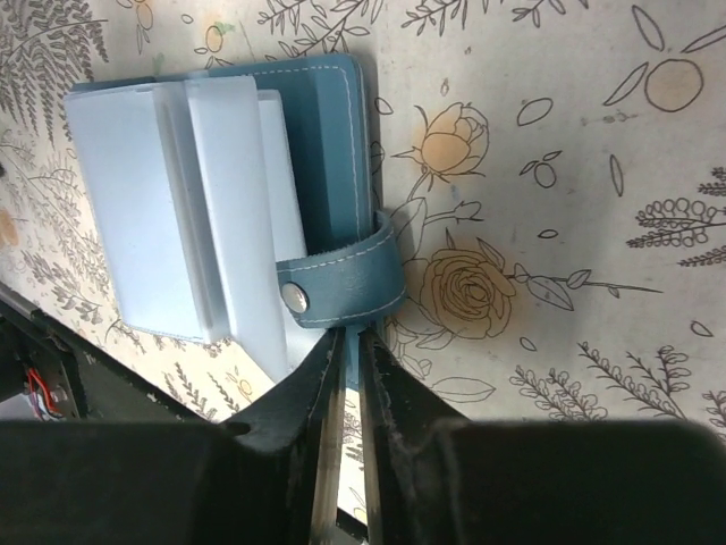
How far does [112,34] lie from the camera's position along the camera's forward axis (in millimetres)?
192

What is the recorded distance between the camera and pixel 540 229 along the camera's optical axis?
11.5 cm

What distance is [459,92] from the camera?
116 mm

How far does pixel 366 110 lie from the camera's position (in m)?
0.13

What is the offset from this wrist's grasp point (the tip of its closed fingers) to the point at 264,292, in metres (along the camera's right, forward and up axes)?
(-0.030, 0.017, 0.013)

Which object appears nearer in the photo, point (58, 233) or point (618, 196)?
point (618, 196)

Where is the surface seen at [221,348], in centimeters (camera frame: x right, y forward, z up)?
(-6.4, 21.9, -3.4)

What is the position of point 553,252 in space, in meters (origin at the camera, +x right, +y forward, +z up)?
(0.044, 0.115, 0.005)

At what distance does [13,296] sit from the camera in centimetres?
40.7

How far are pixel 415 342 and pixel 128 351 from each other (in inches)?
8.19

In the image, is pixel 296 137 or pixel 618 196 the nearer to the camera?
pixel 618 196

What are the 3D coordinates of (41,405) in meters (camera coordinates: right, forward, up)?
(-0.277, 0.412, -0.115)

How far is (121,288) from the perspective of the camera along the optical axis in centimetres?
20.7

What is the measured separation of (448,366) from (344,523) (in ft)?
0.34

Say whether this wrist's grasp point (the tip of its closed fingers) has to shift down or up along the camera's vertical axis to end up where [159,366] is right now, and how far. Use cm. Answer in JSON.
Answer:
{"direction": "down", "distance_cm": 3.1}

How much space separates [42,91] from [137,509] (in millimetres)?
282

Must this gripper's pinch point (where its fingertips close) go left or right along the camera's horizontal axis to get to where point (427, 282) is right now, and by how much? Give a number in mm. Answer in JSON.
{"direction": "right", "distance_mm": 22}

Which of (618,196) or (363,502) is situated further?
(363,502)

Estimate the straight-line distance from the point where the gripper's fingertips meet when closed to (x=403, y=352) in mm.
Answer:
17

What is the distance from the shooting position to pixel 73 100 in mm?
179

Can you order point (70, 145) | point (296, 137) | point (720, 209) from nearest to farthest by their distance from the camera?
point (720, 209) < point (296, 137) < point (70, 145)

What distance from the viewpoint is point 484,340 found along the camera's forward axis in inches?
5.26

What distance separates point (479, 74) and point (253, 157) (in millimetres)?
69

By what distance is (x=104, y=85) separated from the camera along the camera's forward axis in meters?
0.19

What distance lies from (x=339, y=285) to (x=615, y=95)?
7.6 cm

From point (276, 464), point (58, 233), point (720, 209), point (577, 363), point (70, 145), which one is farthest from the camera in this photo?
point (58, 233)

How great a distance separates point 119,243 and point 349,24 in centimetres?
12.9
